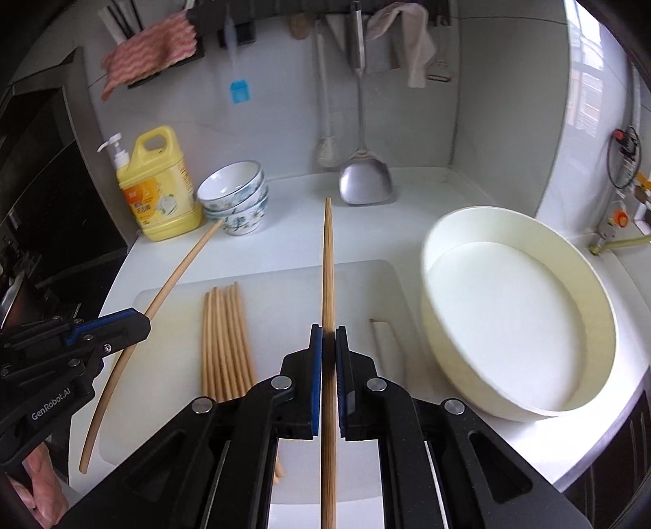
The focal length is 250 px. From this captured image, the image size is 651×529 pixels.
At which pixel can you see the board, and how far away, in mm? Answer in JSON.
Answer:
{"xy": [171, 366], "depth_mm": 237}

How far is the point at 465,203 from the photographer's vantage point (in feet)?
1.448

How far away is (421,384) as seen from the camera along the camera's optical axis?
0.215 meters

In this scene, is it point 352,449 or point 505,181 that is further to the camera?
point 505,181

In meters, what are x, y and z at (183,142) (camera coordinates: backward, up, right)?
(-0.375, 0.263, -0.280)

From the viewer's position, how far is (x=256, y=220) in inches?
15.58

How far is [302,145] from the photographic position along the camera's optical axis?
42.8 centimetres

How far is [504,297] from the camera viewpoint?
253 millimetres

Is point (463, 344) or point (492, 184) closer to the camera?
point (463, 344)

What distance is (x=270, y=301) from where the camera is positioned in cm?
29.3

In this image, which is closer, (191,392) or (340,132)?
(191,392)

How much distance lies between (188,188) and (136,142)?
0.475ft

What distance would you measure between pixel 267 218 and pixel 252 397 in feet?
1.349

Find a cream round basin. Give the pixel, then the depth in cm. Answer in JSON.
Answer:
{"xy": [521, 309], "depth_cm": 23.7}

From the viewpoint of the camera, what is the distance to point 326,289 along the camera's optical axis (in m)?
0.146

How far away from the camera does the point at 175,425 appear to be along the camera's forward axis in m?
0.052

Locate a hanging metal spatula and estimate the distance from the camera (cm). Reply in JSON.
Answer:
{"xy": [364, 183], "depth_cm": 41.1}

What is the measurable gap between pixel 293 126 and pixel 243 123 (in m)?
0.095

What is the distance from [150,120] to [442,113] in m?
0.587

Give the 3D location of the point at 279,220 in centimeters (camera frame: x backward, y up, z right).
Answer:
(-43.3, 10.1, -8.5)

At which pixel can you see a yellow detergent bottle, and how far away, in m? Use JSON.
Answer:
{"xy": [162, 191], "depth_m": 0.359}
